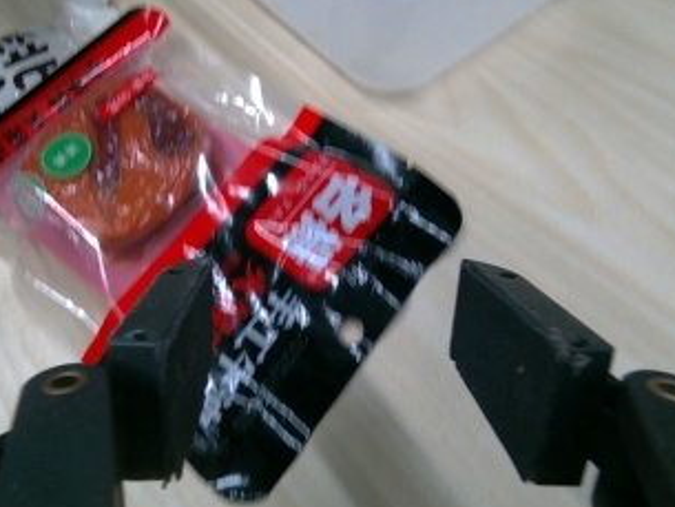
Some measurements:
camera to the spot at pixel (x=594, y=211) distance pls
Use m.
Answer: 0.171
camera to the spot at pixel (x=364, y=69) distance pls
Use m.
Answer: 0.190
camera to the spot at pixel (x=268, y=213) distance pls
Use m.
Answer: 0.150
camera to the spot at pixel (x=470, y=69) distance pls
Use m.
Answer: 0.199
